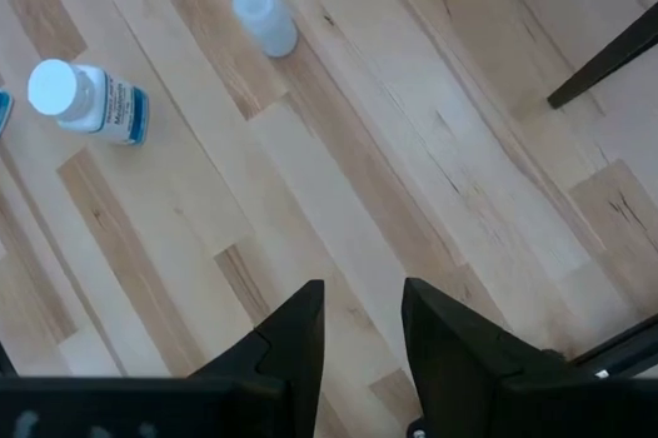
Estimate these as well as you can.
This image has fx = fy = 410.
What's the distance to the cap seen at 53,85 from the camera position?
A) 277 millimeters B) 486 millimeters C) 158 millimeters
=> A) 277 millimeters
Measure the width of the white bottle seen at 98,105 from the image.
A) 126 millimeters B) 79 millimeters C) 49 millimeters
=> C) 49 millimeters
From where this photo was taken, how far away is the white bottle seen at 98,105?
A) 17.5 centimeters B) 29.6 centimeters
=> B) 29.6 centimeters
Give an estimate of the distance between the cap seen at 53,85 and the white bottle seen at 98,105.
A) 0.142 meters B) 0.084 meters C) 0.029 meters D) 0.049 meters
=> C) 0.029 meters
